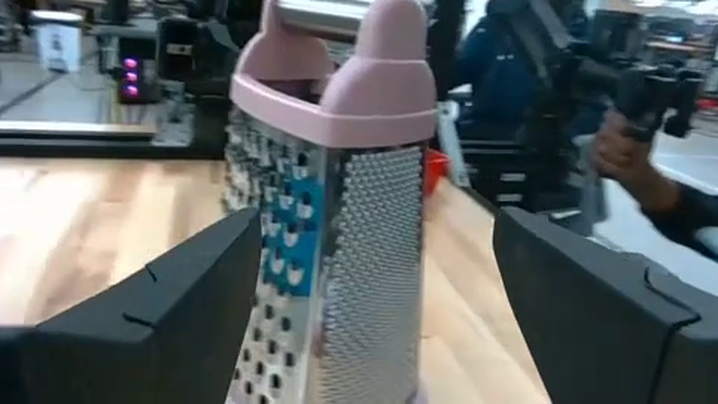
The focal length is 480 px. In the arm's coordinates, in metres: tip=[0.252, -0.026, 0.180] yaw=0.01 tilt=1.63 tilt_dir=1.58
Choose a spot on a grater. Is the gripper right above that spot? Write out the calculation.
Grater: pixel (334, 166)
Spot straight below the gripper: below the picture
Error right in the picture ≈ -0.009 m
Error up in the picture ≈ 0.108 m
Picture right, in the arm's axes = (cos(yaw), sin(yaw)) = (cos(0.01), sin(0.01)) = (1.000, 0.010)
Picture up, in the arm's axes = (-sin(yaw), cos(yaw)) = (-0.010, 1.000)
Move = error right × picture right + error up × picture up = -0.009 × (1.000, 0.010) + 0.108 × (-0.010, 1.000) = (-0.010, 0.108) m
Goal = tip + move = (0.252, -0.026) + (-0.010, 0.108) = (0.242, 0.082) m
Distance to move = √((-0.010)² + 0.108²) = 0.108 m
Lined up (within 0.02 m)? 0.108 ≥ 0.02, so no
